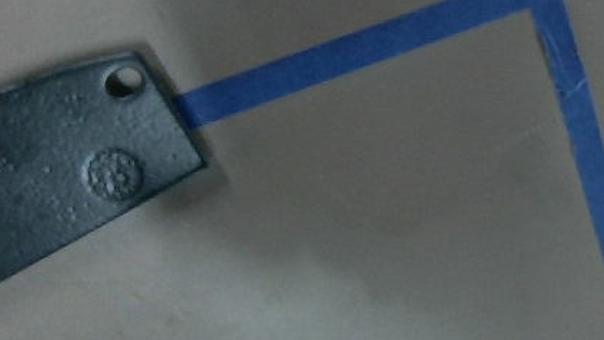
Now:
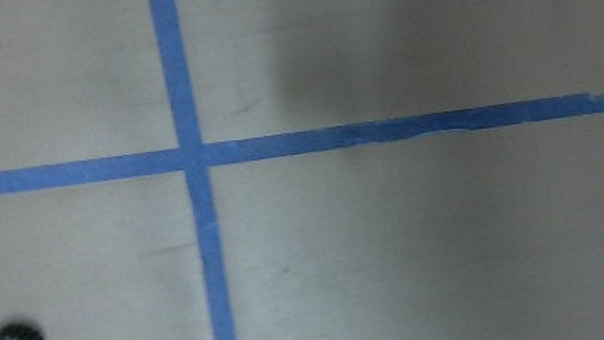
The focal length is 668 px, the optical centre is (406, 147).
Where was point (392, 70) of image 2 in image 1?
out of view
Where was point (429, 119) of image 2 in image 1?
out of view
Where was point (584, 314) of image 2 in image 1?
out of view
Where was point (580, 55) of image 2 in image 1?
out of view
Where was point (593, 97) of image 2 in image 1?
out of view
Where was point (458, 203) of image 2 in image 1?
out of view
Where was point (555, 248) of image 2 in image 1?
out of view
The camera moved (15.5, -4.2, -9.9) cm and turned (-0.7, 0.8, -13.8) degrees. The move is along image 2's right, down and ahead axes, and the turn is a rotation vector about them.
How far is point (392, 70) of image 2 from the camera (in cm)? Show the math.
Same point in image 1: out of view, so can't triangulate
Estimated depth ≈ 29.0 cm
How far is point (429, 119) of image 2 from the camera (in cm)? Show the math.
Same point in image 1: out of view, so can't triangulate
Estimated depth ≈ 29.7 cm
